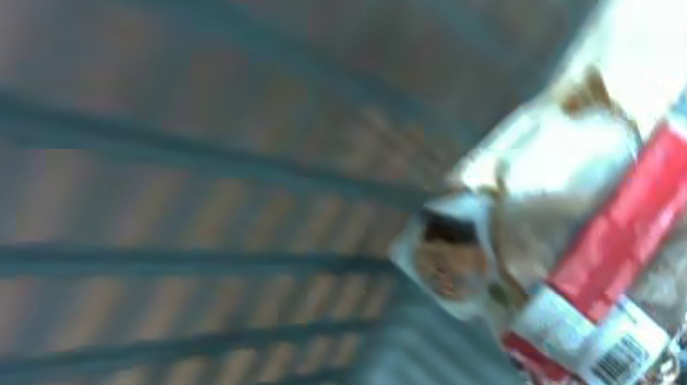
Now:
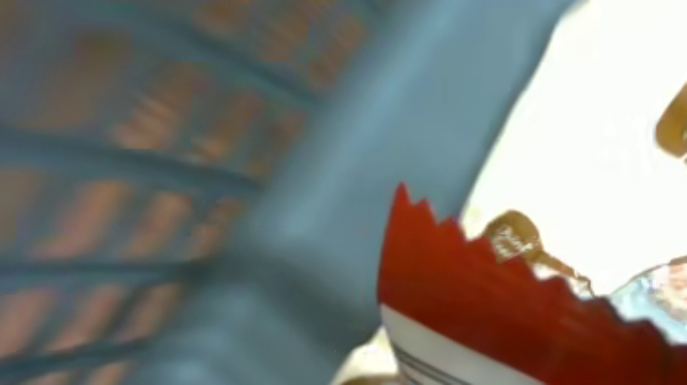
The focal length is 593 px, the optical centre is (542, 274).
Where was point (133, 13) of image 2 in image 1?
[447, 15]
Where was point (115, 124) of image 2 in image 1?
[425, 90]
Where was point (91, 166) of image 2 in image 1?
[410, 118]
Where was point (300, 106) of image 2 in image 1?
[519, 83]
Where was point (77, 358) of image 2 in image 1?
[375, 267]
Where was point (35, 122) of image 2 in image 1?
[394, 85]
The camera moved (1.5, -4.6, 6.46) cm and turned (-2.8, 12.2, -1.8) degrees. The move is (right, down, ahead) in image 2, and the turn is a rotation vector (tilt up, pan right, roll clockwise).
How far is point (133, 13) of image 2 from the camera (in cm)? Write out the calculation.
Match in image 1: (447, 15)
Lens distortion: small
Corrected for the turn = (447, 15) rotated by (2.8, -12.2, 1.8) degrees = (316, -42)
Disparity in x = 316 - 133 = 183 px
Pixels from centre = 316 - 542 = -226 px
Depth = (focal length * move right - pixels from centre * move ahead) / disparity = (593 * 1.5 - (-226) * 6.46) / 183 = (889.5 - (-1459.96)) / 183 = 2349.46 / 183 = 12.8 cm
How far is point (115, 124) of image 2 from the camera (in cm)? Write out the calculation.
Match in image 1: (425, 90)
Lens distortion: small
Corrected for the turn = (425, 90) rotated by (2.8, -12.2, 1.8) degrees = (289, 38)
Disparity in x = 289 - 115 = 174 px
Pixels from centre = 289 - 542 = -253 px
Depth = (focal length * move right - pixels from centre * move ahead) / disparity = (593 * 1.5 - (-253) * 6.46) / 174 = (889.5 - (-1634.38)) / 174 = 2523.88 / 174 = 14.5 cm
